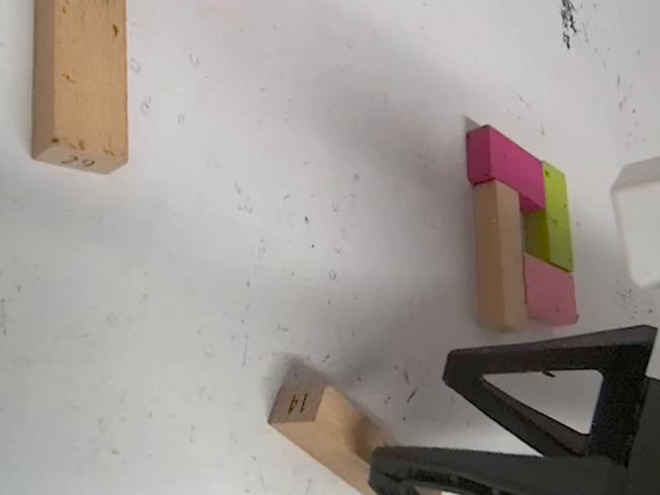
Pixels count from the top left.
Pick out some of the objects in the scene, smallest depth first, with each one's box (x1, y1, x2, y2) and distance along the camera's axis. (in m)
1. magenta wooden block: [467, 127, 547, 214]; 0.374 m
2. lime green wooden block: [523, 162, 573, 272]; 0.404 m

